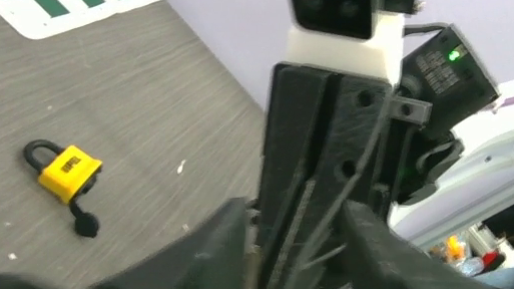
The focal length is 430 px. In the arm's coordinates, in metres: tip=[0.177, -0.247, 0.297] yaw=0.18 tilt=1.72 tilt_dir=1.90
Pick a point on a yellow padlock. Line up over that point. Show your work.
Yellow padlock: at (69, 172)
Going straight down, the gripper lands: below the image
Error right in the image ≈ -0.044 m
Error up in the image ≈ 0.202 m
Image right, in the arm's axes = (cos(yaw), sin(yaw)) = (cos(0.18), sin(0.18)) = (0.984, 0.179)
Image up, in the arm's axes = (-sin(yaw), cos(yaw)) = (-0.179, 0.984)
Move = error right × image right + error up × image up = -0.044 × (0.984, 0.179) + 0.202 × (-0.179, 0.984) = (-0.079, 0.191) m
Goal = tip + move = (0.177, -0.247) + (-0.079, 0.191) = (0.098, -0.056) m
Distance to move = √((-0.079)² + 0.191²) = 0.207 m
Lined up before moving (within 0.02 m)? 0.207 ≥ 0.02, so no
